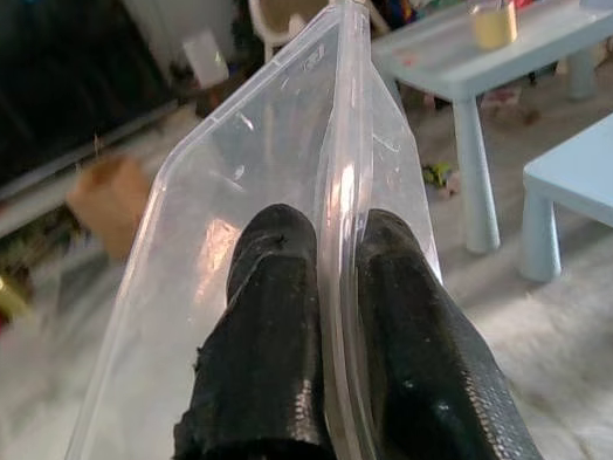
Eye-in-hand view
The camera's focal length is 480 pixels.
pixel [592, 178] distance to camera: 34 in.
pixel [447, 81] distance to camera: 38 in.
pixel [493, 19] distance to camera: 38 in.
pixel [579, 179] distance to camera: 34 in.
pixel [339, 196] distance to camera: 4 in.
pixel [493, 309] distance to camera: 41 in.
